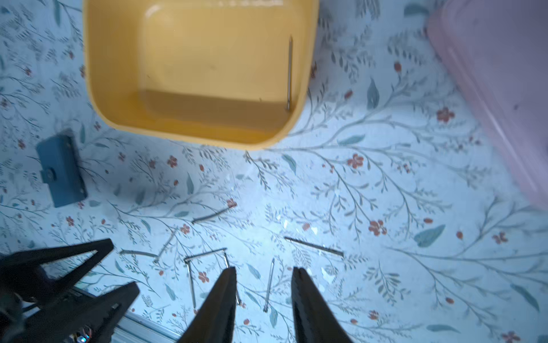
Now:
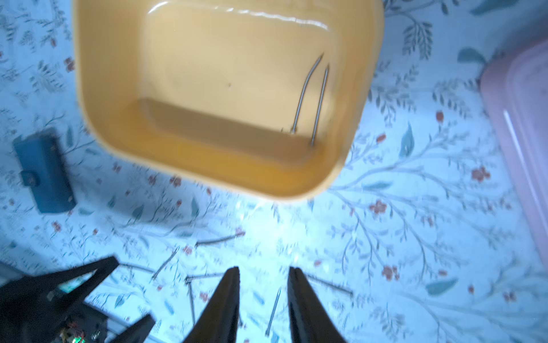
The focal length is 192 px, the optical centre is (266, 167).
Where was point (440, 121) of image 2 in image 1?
[399, 71]
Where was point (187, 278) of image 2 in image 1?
[186, 258]
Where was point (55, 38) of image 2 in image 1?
[73, 51]
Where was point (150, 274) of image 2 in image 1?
[152, 259]
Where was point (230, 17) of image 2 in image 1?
[210, 11]
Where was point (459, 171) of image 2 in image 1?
[425, 115]
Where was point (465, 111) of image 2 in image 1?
[419, 58]
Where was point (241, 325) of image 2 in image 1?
[240, 304]
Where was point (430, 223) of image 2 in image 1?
[407, 170]
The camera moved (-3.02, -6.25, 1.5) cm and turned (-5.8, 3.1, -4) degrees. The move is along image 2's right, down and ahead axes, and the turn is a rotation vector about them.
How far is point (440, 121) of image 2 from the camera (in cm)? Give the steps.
Same point in image 1: (399, 71)
Lens distortion: small, but non-square pixels can throw off triangulation
Estimated depth ≈ 17.9 cm
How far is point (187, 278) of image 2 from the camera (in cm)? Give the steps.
Same point in image 1: (186, 258)
Lens distortion: small, but non-square pixels can throw off triangulation
Estimated depth ≈ 28.7 cm
